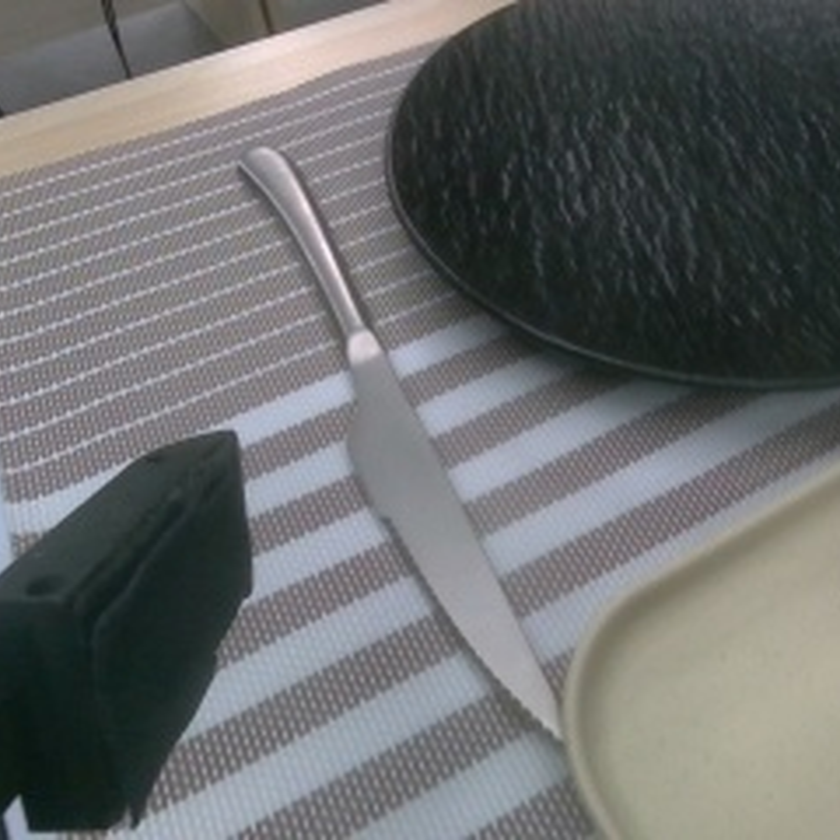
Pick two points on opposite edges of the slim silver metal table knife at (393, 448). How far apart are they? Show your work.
Physical size ≈ 2.1 cm
Edges: (354, 468), (426, 432)
Size in the image = √((426 − 354)² + (468 − 432)²) = 80 px
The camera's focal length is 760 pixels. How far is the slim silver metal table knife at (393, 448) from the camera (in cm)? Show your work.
Distance = focal length × physical size ÷ size in the image = 760 × 2.1 ÷ 80 = 19.9 cm
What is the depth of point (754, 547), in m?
0.18
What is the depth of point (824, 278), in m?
0.22
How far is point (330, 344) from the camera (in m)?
0.23
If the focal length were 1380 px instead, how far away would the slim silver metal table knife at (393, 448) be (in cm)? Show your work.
Distance = focal length × physical size ÷ size in the image = 1380 × 2.1 ÷ 80 = 36.2 cm
